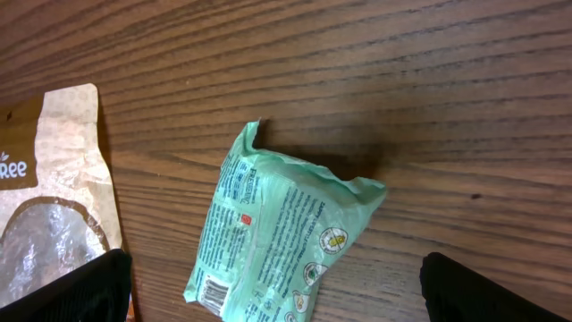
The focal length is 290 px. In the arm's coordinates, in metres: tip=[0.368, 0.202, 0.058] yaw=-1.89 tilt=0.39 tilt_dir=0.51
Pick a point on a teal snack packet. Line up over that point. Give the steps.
Teal snack packet: pixel (289, 216)
Spot straight below the gripper: (303, 231)
Offset right in the image: about -0.006 m
Offset up in the image: about 0.006 m
Image right, in the arm's axes = (cos(yaw), sin(yaw)) = (cos(-1.89), sin(-1.89)) = (-0.314, -0.949)
Image up, in the arm's axes = (-sin(yaw), cos(yaw)) = (0.949, -0.314)
Move = offset right * image right + offset up * image up = -0.006 * (-0.314, -0.949) + 0.006 * (0.949, -0.314) = (0.008, 0.004) m
Target = tip + move = (0.368, 0.202) + (0.008, 0.004) = (0.376, 0.206) m
Distance to move = sqrt(0.008^2 + 0.004^2) = 0.009 m
Lined up before moving (within 0.02 m)? 0.009 < 0.02, so yes
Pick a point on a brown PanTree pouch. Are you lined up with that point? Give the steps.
Brown PanTree pouch: pixel (58, 210)
Spot straight below the gripper: (303, 231)
Offset right in the image: about -0.176 m
Offset up in the image: about -0.017 m, after correcting for the viewing angle (in raw pixels, the point is above the landing spot)
Image right, in the arm's axes = (cos(yaw), sin(yaw)) = (cos(-1.89), sin(-1.89)) = (-0.314, -0.949)
Image up, in the arm's axes = (-sin(yaw), cos(yaw)) = (0.949, -0.314)
Move = offset right * image right + offset up * image up = -0.176 * (-0.314, -0.949) + (-0.017) * (0.949, -0.314) = (0.039, 0.172) m
Target = tip + move = (0.368, 0.202) + (0.039, 0.172) = (0.407, 0.374) m
Distance to move = sqrt(0.039^2 + 0.172^2) = 0.176 m
Lined up (within 0.02 m)? 0.176 >= 0.02, so no
